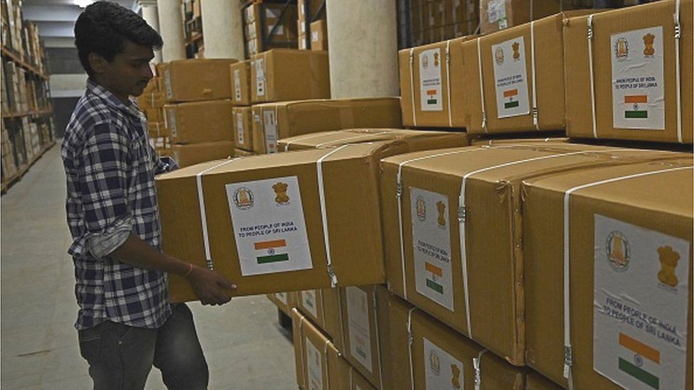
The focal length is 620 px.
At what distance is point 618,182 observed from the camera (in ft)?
3.66

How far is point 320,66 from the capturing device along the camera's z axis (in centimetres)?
446

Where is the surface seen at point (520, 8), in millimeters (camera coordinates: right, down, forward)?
(662, -712, 2365)

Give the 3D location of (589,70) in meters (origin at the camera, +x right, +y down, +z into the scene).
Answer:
(0.70, -0.36, 1.79)

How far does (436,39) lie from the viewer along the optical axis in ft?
15.5

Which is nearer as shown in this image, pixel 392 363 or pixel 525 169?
pixel 525 169

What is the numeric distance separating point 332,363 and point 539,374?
4.16ft

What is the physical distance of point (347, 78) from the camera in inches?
161

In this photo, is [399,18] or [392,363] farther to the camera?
[399,18]

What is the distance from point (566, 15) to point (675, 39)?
441mm

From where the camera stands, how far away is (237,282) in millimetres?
1692

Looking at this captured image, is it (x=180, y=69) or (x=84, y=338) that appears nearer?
(x=84, y=338)

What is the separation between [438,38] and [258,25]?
349 cm

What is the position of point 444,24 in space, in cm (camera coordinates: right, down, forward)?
(72, -125, 455)

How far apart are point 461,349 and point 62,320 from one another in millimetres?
3486

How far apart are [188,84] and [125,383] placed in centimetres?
503

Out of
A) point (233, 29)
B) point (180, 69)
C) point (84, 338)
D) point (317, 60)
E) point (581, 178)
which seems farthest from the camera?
point (233, 29)

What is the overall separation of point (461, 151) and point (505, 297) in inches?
23.2

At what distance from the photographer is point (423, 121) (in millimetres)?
2914

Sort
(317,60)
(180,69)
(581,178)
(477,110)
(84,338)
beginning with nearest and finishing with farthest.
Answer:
(581,178) → (84,338) → (477,110) → (317,60) → (180,69)

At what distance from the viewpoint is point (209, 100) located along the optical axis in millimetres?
6469

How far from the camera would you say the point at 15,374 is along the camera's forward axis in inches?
132

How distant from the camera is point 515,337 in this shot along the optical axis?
124cm
